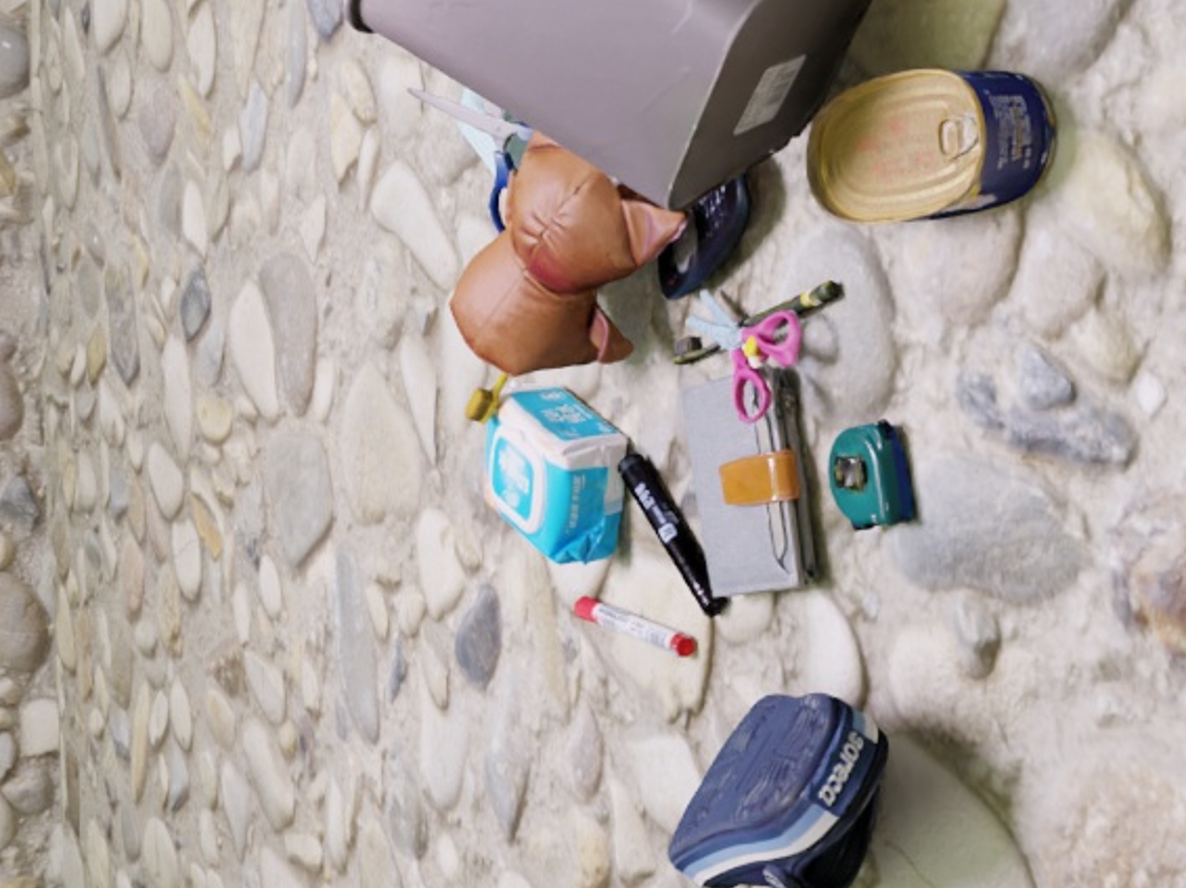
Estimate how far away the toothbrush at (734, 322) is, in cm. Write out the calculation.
Edges: (672, 348), (842, 282)
Real span across the view ~ 10.9 cm
Span in pixels = sqrt((842 - 672)**2 + (348 - 282)**2) = 182 px
Focal length ~ 1920 px
Distance = focal length * real span / span in pixels = 1920 * 10.9 / 182 = 115.0 cm
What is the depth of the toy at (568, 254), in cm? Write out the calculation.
Edges: (607, 175), (505, 375)
Real span across the view ~ 14.3 cm
Span in pixels = sqrt((607 - 505)**2 + (375 - 175)**2) = 225 px
Distance = focal length * real span / span in pixels = 1920 * 14.3 / 225 = 122.0 cm
